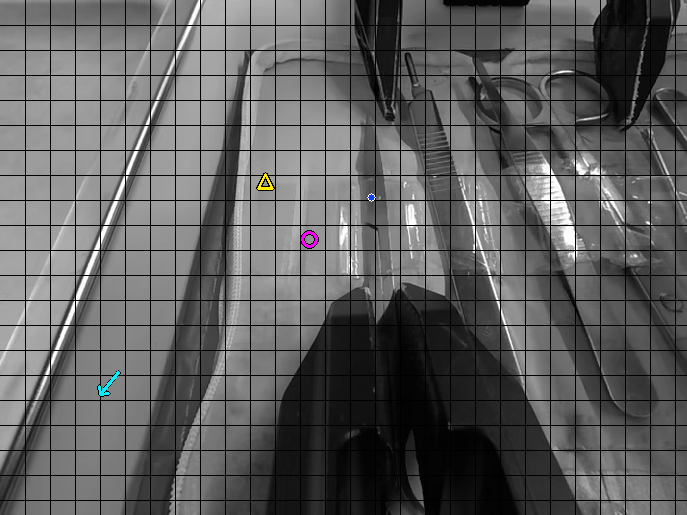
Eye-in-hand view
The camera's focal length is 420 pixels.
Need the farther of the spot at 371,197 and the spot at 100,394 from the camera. the spot at 371,197
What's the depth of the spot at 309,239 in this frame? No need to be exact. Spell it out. one hundred eleven millimetres
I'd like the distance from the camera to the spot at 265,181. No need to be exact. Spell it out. one hundred twenty-two millimetres
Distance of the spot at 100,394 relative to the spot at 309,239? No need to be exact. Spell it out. sixty-one millimetres
